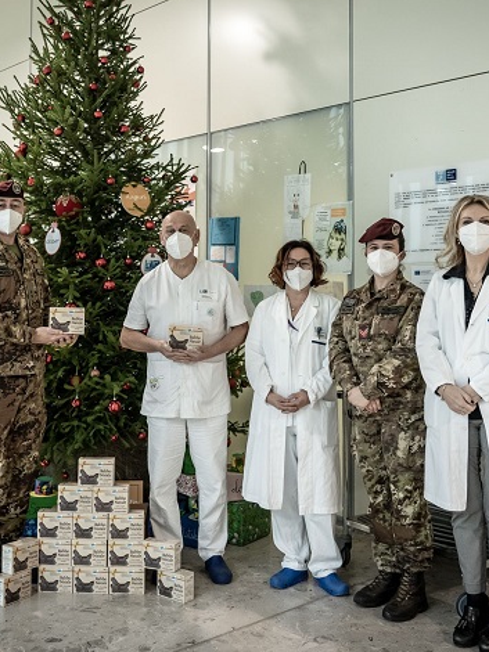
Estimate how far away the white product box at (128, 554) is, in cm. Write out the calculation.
Opposite edges: (108, 554), (144, 554)
Actual size: about 16.3 cm
Apparent size = 144 - 108 = 36 px
Focal length: about 710 px
Depth = focal length * actual size / apparent size = 710 * 16.3 / 36 = 321.5 cm
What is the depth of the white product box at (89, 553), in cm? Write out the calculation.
Opposite edges: (72, 553), (107, 553)
Actual size: about 15.9 cm
Apparent size = 107 - 72 = 35 px
Depth = focal length * actual size / apparent size = 710 * 15.9 / 35 = 322.5 cm
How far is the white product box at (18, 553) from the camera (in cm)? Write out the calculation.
Opposite edges: (2, 556), (38, 556)
Actual size: about 16.3 cm
Apparent size = 38 - 2 = 36 px
Depth = focal length * actual size / apparent size = 710 * 16.3 / 36 = 321.5 cm
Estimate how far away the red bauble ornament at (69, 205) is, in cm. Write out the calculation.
Opposite edges: (53, 206), (82, 206)
Actual size: about 15.2 cm
Apparent size = 82 - 53 = 29 px
Depth = focal length * actual size / apparent size = 710 * 15.2 / 29 = 372.1 cm
